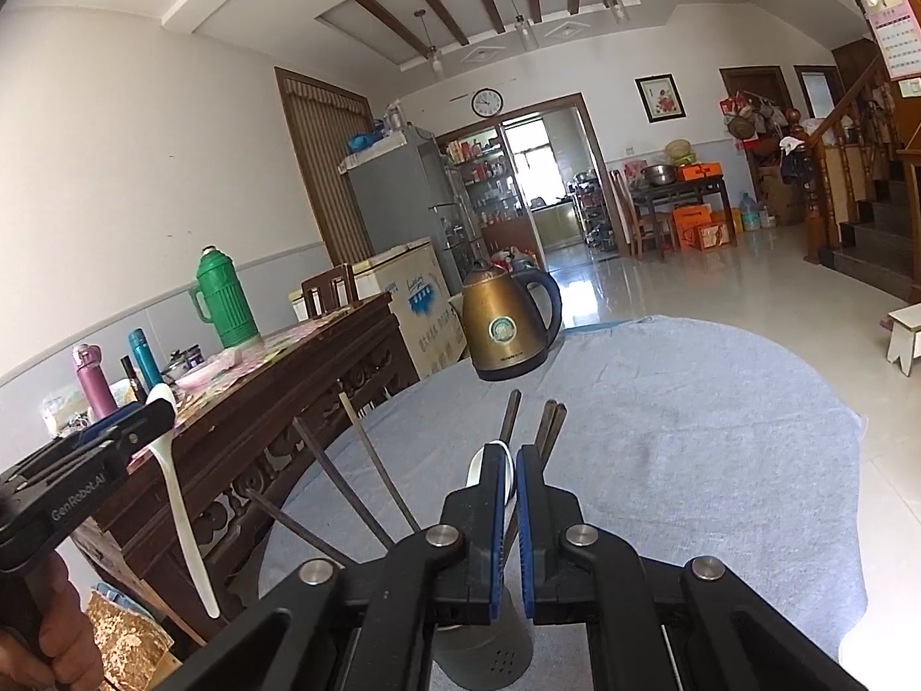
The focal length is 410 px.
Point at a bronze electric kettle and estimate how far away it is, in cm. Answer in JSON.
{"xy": [507, 337], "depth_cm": 77.3}
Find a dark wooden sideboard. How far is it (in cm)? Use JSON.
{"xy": [242, 444], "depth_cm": 55.8}
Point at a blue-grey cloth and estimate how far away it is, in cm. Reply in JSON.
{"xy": [702, 438], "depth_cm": 44.2}
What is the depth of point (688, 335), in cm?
71.5
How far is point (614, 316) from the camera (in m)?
2.785
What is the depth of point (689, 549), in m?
0.306
